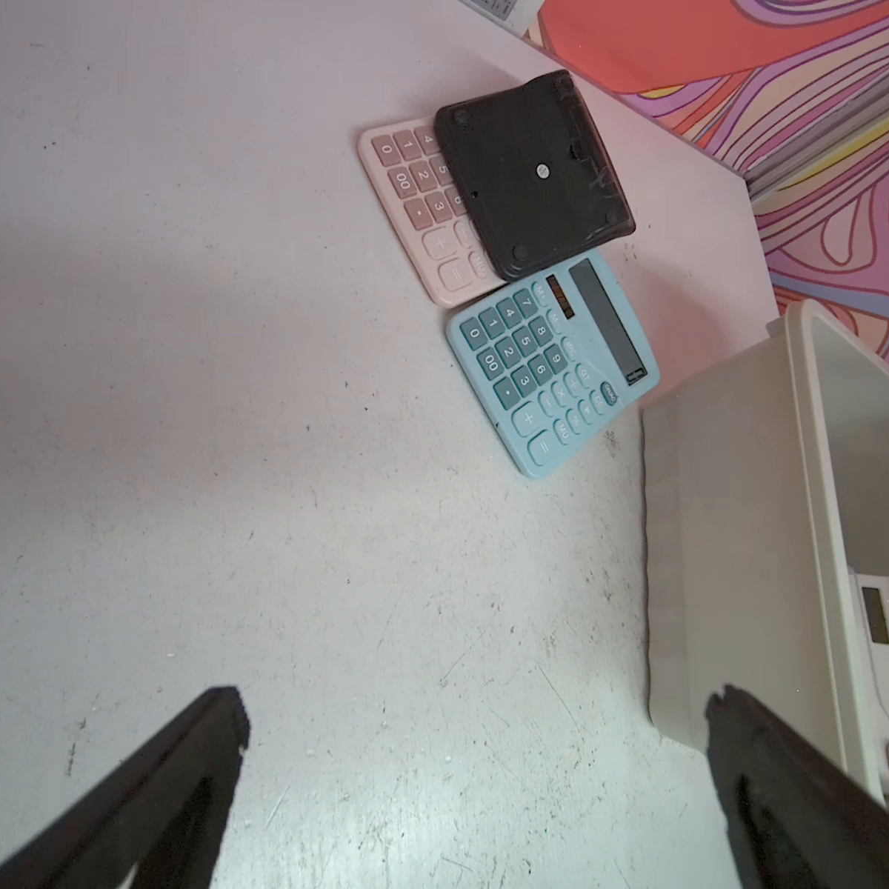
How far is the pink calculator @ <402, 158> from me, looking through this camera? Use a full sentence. As far as I can tell, the pink calculator @ <402, 158> is 33.3cm from the camera.
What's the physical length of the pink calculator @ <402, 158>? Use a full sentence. The actual length of the pink calculator @ <402, 158> is close to 12.3cm.
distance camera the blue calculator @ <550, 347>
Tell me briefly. The depth of the blue calculator @ <550, 347> is 35.6cm.
